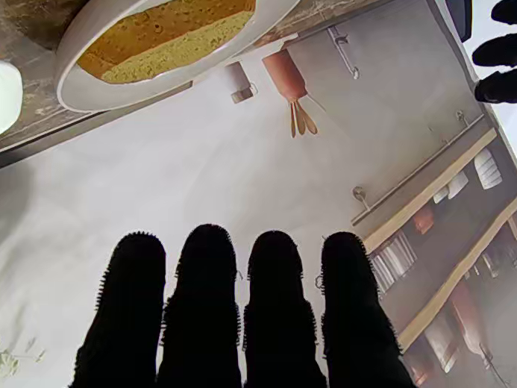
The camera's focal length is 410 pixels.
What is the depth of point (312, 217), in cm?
80.2
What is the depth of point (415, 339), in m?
0.828
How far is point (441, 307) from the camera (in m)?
0.877
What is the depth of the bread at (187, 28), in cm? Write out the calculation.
Physical size ≈ 16.2 cm
Edge pixels: (83, 67), (254, 4)
Size in the image = √((254 − 83)² + (67 − 4)²) = 182 px
Depth = focal length × physical size / size in the image = 410 × 16.2 / 182 = 36.5 cm
